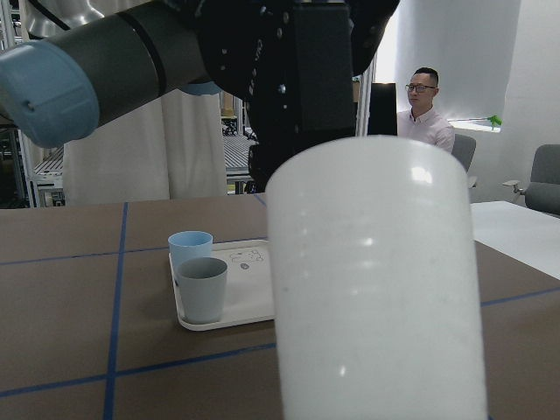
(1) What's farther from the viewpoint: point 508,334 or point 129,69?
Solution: Point 508,334.
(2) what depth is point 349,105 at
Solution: Around 21.1 centimeters.
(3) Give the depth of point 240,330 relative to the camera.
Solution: Approximately 59.9 centimeters.
